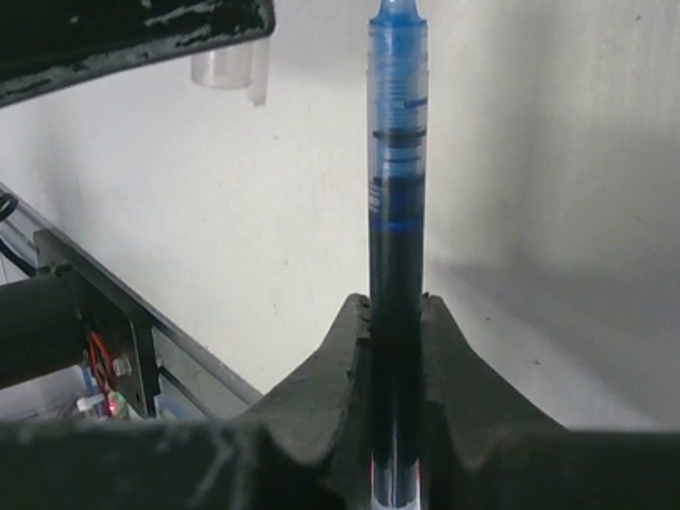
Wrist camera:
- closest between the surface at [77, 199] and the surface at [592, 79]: surface at [592, 79]
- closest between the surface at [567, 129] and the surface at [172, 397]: surface at [567, 129]
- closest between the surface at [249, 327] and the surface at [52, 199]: surface at [249, 327]
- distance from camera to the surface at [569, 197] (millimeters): 125
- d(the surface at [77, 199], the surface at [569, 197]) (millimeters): 354
